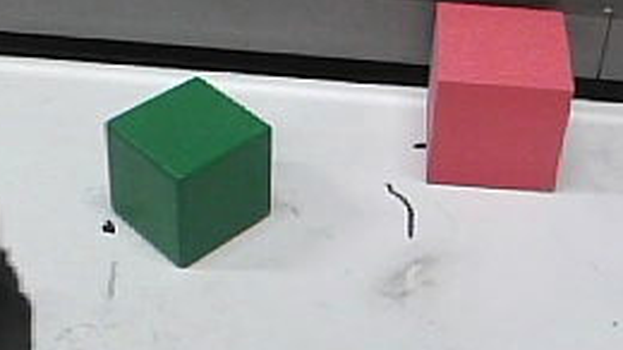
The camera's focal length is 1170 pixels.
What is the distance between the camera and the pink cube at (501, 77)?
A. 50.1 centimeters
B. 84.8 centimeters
A.
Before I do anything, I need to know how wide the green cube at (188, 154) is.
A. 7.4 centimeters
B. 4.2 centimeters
A.
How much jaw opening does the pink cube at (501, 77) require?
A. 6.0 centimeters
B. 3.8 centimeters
A.
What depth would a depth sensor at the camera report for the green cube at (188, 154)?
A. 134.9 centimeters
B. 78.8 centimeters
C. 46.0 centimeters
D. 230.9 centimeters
C.
